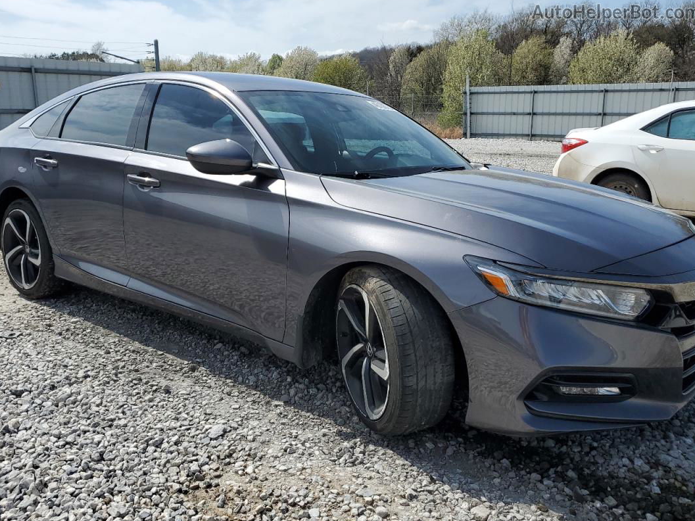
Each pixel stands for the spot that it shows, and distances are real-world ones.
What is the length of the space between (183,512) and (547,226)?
1743 millimetres

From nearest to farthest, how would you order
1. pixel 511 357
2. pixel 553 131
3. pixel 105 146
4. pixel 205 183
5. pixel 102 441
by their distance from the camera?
pixel 511 357 < pixel 102 441 < pixel 205 183 < pixel 105 146 < pixel 553 131

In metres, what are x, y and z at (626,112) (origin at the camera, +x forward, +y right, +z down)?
(24.11, 10.11, -5.35)

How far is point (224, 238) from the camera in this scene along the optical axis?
10.6 ft

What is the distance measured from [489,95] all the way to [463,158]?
79.2ft

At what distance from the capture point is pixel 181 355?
12.5 ft

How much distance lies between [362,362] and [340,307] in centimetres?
27

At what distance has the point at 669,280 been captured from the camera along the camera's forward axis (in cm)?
246

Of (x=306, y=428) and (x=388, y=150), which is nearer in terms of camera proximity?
(x=306, y=428)

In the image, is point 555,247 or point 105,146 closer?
point 555,247

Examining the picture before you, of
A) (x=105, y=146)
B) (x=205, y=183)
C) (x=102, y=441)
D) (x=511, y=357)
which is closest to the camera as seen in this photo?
(x=511, y=357)

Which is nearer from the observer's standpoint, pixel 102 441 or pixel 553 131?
pixel 102 441

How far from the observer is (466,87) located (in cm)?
2661

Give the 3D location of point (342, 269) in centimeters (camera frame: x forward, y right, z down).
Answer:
(286, -2, 4)

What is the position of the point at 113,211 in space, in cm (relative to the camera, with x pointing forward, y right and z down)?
(382, -139, -29)

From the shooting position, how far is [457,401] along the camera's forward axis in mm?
3294

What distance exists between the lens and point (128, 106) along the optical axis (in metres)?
3.97

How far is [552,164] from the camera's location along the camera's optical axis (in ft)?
49.5

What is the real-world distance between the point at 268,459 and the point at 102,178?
210cm

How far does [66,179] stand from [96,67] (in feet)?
54.7

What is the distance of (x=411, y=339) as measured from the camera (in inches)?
101

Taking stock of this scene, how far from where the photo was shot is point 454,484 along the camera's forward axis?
2.58 metres

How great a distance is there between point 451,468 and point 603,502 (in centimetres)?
58
